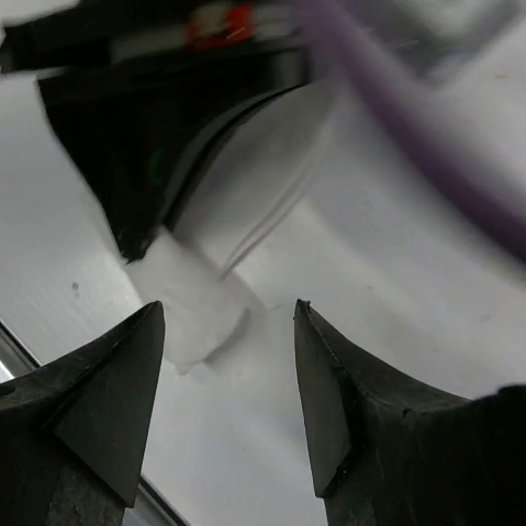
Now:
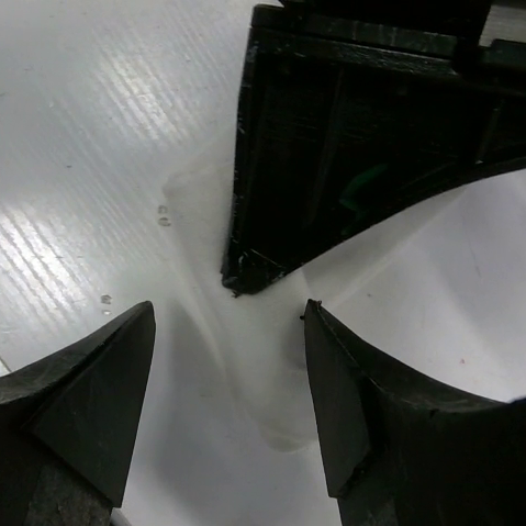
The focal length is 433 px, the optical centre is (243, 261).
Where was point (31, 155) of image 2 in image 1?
[15, 205]
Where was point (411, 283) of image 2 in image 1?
[304, 232]
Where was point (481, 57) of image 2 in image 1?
[132, 72]
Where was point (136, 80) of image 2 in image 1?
hidden
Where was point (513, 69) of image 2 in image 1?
[150, 72]
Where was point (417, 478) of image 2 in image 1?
on the gripper
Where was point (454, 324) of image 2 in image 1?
[352, 259]
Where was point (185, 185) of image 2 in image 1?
hidden
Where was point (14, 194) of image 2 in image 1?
[10, 233]
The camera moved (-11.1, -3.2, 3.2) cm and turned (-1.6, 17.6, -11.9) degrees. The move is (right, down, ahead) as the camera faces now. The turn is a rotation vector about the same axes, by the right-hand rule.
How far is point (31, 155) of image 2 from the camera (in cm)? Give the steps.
In image 1: (15, 205)
Lens distortion: small
Corrected for the turn = (15, 205) rotated by (1.6, -17.6, 11.9) degrees = (-172, 103)
Parallax in x = -172 - 31 = -203 px
Pixels from centre = -172 - 243 = -415 px
Depth = (focal length * move right - pixels from centre * move ahead) / parallax = (433 * (-11.1) - (-415) * 3.2) / (-203) = (-4806.3 - (-1328)) / (-203) = -3478.3 / (-203) = 17.1 cm
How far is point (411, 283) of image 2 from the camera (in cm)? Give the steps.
In image 1: (304, 232)
Lens distortion: small
Corrected for the turn = (304, 232) rotated by (1.6, -17.6, 11.9) degrees = (177, 219)
Parallax in x = 177 - 411 = -234 px
Pixels from centre = 177 - 243 = -66 px
Depth = (focal length * move right - pixels from centre * move ahead) / parallax = (433 * (-11.1) - (-66) * 3.2) / (-234) = (-4806.3 - (-211.2)) / (-234) = -4595.1 / (-234) = 19.6 cm
